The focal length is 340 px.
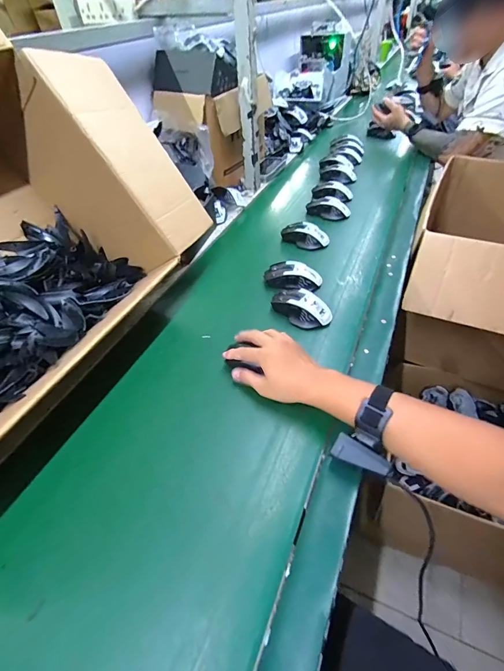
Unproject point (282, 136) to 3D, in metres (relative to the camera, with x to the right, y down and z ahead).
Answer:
(0.109, -0.715, 1.232)

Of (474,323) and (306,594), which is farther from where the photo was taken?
(474,323)

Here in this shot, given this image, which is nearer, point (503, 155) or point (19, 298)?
point (19, 298)

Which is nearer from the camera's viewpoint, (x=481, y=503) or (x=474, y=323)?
(x=481, y=503)

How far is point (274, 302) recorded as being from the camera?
65.2cm

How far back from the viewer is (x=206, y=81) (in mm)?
848

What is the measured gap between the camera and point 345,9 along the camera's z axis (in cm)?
211.7

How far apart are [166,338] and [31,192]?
1.196 feet

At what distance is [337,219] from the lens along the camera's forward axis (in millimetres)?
908

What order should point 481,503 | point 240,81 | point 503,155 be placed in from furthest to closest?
point 503,155 > point 240,81 > point 481,503

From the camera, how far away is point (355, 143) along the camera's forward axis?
1244 millimetres

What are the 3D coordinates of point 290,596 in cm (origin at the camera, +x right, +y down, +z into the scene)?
(4.2, 28.8, 37.9)

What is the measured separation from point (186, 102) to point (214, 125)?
89 mm

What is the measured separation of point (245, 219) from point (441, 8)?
40.20 inches

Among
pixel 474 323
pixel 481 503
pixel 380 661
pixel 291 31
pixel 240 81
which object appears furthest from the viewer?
pixel 291 31

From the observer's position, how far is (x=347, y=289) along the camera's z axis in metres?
0.691

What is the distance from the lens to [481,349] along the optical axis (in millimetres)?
841

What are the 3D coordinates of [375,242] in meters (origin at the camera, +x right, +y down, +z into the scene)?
(0.294, -0.223, 0.818)

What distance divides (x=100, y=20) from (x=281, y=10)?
100.3cm

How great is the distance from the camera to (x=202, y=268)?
2.667 feet

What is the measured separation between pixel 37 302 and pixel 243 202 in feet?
2.045

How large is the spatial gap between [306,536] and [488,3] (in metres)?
1.546

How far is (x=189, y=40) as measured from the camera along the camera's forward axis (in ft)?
2.847
